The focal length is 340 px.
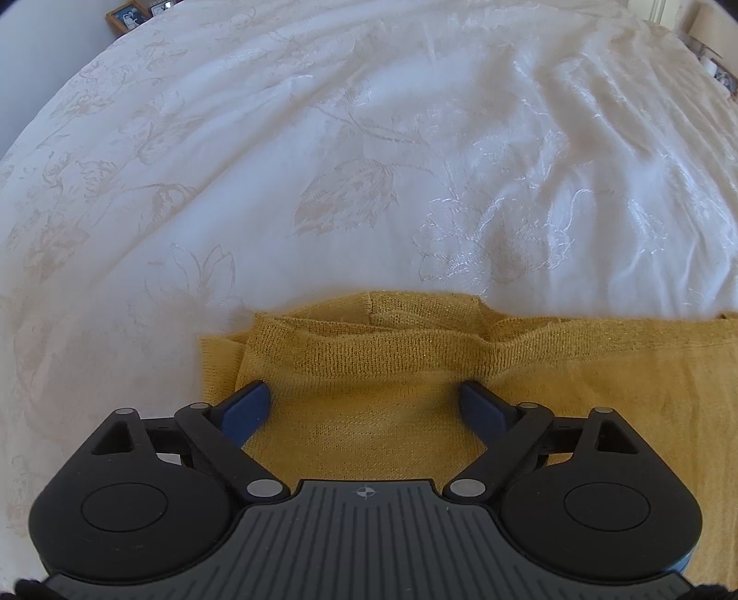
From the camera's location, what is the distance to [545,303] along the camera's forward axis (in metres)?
0.148

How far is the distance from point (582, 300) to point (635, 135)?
0.741 feet

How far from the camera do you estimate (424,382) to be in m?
0.125

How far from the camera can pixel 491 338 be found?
0.134m

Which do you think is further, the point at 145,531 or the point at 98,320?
the point at 98,320

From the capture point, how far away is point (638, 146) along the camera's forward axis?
20.7cm

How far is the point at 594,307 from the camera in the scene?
148 mm

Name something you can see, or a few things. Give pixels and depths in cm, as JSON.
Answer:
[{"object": "bed", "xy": [369, 161], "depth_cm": 19.0}, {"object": "knit", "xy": [369, 369], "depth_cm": 12.6}]

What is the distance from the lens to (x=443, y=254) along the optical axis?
0.526ft

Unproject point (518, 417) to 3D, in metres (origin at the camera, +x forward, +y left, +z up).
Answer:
(0.094, -0.047, -0.034)

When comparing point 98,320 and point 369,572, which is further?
point 98,320

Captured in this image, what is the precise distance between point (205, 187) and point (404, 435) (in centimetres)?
18.0

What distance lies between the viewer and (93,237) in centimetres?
17.9

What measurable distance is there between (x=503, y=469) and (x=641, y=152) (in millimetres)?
300

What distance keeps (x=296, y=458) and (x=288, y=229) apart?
11.0cm

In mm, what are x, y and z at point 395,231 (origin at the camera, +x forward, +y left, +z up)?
(167, -15, 38)

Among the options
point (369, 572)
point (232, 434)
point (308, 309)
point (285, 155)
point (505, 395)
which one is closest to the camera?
point (369, 572)

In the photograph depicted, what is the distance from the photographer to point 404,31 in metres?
0.306
